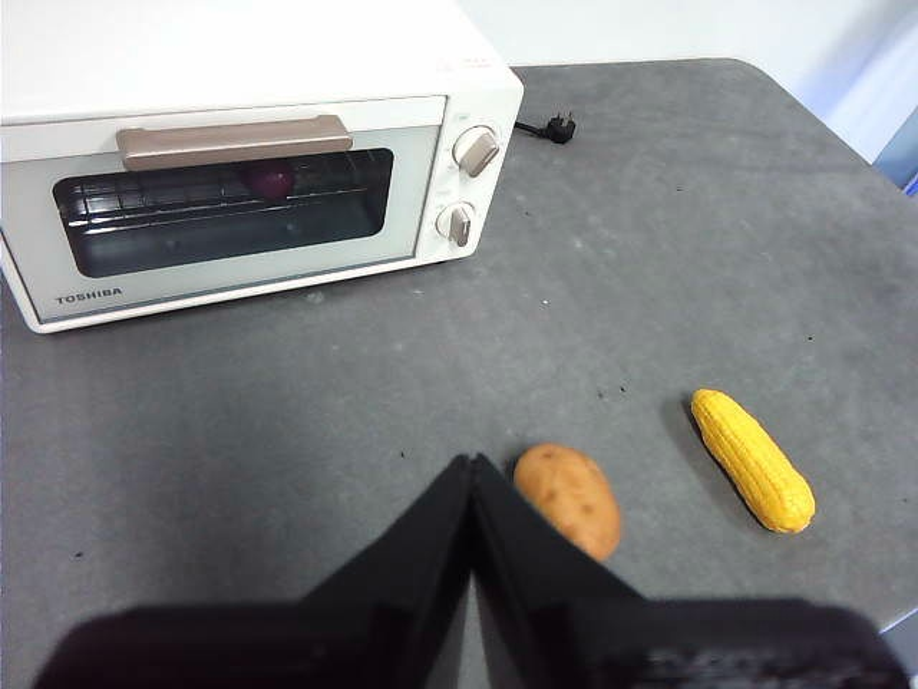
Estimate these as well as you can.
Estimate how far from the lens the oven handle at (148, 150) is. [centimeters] That's 36.7cm.
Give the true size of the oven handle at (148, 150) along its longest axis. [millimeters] Somewhere around 132mm.
